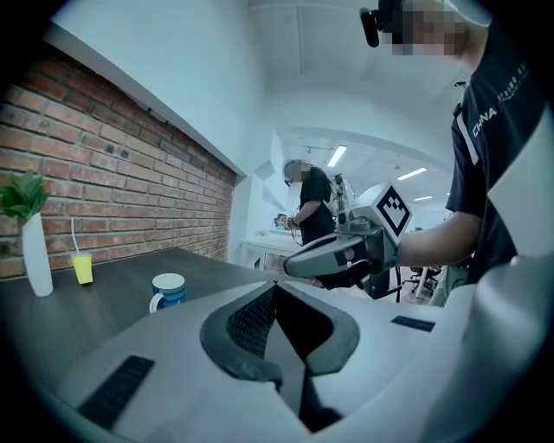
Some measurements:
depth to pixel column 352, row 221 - 7.0 in
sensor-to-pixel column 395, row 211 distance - 5.4 in
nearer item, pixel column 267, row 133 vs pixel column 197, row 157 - pixel column 197, row 157
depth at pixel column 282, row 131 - 60.0 in
